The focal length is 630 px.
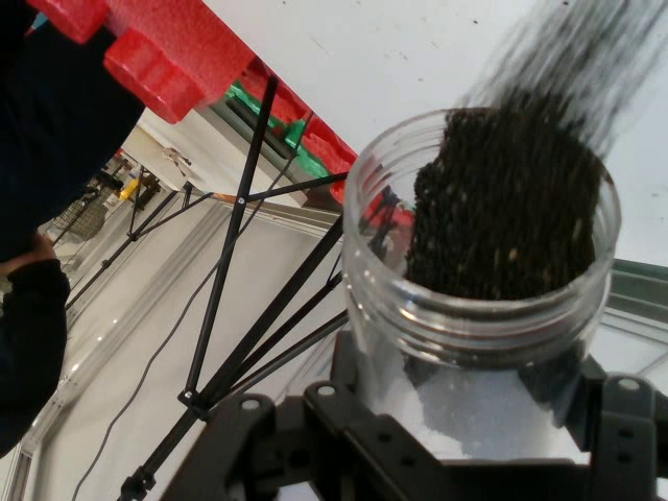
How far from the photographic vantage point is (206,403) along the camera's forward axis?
2.998 feet

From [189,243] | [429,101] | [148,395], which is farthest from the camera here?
[189,243]

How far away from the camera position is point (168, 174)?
217.7cm

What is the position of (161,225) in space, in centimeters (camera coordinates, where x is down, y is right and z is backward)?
(-13.9, -91.6, -336.1)

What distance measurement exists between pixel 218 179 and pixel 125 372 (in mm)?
991

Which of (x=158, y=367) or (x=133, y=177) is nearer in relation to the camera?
(x=158, y=367)

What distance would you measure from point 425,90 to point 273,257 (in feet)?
4.79

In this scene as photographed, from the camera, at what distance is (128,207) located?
3757 mm

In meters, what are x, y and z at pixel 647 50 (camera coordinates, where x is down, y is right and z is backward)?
(-0.104, 0.161, -0.327)

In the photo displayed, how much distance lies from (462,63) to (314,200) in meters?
1.30

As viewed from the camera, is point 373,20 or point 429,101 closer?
point 373,20

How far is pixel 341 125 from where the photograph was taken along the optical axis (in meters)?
0.75

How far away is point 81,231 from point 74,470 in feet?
6.42

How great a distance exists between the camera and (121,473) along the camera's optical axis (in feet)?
6.11

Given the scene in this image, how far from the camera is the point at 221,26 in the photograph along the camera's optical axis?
2.522 ft

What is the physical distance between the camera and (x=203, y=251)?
2684 millimetres

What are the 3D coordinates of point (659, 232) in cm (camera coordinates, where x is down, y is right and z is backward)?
(-1.5, 24.1, -47.3)

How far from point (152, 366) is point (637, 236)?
199.4 cm

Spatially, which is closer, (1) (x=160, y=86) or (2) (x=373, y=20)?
(2) (x=373, y=20)

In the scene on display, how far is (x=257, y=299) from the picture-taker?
1.86 metres

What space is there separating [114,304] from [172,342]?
94.0 centimetres

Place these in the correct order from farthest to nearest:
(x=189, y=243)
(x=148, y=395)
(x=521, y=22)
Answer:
1. (x=189, y=243)
2. (x=148, y=395)
3. (x=521, y=22)

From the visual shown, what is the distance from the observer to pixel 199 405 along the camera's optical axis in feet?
2.98
